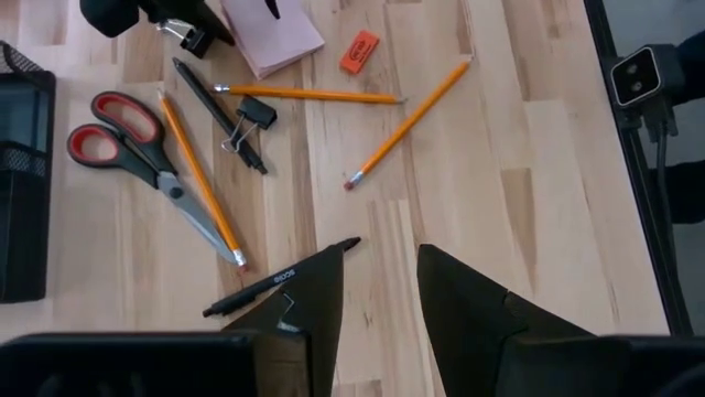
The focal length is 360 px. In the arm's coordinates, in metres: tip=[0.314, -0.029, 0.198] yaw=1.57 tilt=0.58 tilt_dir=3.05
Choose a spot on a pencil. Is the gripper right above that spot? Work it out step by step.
Pencil: at (458, 72)
Spot straight below the gripper: (353, 278)
Error right in the picture ~ 0.109 m
Error up in the picture ~ 0.205 m
Picture right, in the arm's axes = (cos(yaw), sin(yaw)) = (cos(1.57), sin(1.57)) = (0.001, 1.000)
Picture up, in the arm's axes = (-sin(yaw), cos(yaw)) = (-1.000, 0.001)
Move = error right * picture right + error up * picture up = 0.109 * (0.001, 1.000) + 0.205 * (-1.000, 0.001) = (-0.205, 0.109) m
New position = tip + move = (0.314, -0.029) + (-0.205, 0.109) = (0.109, 0.080) m
Length of the move = sqrt((-0.205)**2 + 0.109**2) = 0.232 m
Lined up (within 0.02 m)? 0.232 >= 0.02, so no
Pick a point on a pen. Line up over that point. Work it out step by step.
Pen: at (250, 158)
Spot straight below the gripper: (353, 278)
Error right in the picture ~ -0.095 m
Error up in the picture ~ 0.108 m
Picture right, in the arm's axes = (cos(yaw), sin(yaw)) = (cos(1.57), sin(1.57)) = (0.001, 1.000)
Picture up, in the arm's axes = (-sin(yaw), cos(yaw)) = (-1.000, 0.001)
Move = error right * picture right + error up * picture up = -0.095 * (0.001, 1.000) + 0.108 * (-1.000, 0.001) = (-0.108, -0.095) m
New position = tip + move = (0.314, -0.029) + (-0.108, -0.095) = (0.206, -0.124) m
Length of the move = sqrt((-0.108)**2 + (-0.095)**2) = 0.144 m
Lined up before the move (within 0.02 m)? 0.144 >= 0.02, so no
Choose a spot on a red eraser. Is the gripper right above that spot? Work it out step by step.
Red eraser: at (366, 42)
Spot straight below the gripper: (353, 278)
Error right in the picture ~ 0.014 m
Error up in the picture ~ 0.233 m
Picture right, in the arm's axes = (cos(yaw), sin(yaw)) = (cos(1.57), sin(1.57)) = (0.001, 1.000)
Picture up, in the arm's axes = (-sin(yaw), cos(yaw)) = (-1.000, 0.001)
Move = error right * picture right + error up * picture up = 0.014 * (0.001, 1.000) + 0.233 * (-1.000, 0.001) = (-0.233, 0.014) m
New position = tip + move = (0.314, -0.029) + (-0.233, 0.014) = (0.081, -0.015) m
Length of the move = sqrt((-0.233)**2 + 0.014**2) = 0.233 m
Lined up (within 0.02 m)? 0.233 >= 0.02, so no
